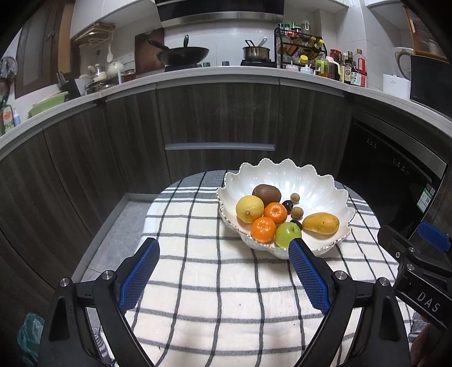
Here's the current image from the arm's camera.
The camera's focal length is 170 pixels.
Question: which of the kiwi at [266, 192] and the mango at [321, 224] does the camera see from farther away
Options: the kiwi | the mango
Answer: the kiwi

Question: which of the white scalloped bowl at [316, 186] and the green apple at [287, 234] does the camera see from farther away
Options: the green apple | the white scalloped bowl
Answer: the white scalloped bowl

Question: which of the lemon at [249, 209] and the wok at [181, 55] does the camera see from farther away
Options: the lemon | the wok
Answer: the wok

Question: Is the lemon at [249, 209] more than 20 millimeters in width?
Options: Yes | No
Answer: Yes

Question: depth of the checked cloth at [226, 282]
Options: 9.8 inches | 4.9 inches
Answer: 9.8 inches

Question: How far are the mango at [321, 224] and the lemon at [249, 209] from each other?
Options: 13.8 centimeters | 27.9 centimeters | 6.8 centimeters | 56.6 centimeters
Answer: 13.8 centimeters

